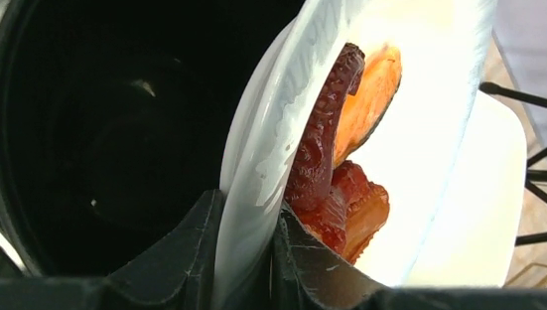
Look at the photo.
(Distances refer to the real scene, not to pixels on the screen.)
- the point at <307, 213> → the point at <291, 287> length: 0.075 metres
- the point at <204, 118> depth: 0.470 metres
- d(the point at <166, 224>, the point at <27, 188>): 0.280 metres
- camera-nearest of the point at <307, 213> and the point at <291, 287>: the point at <291, 287>
- depth of the point at <457, 65>: 0.211 metres
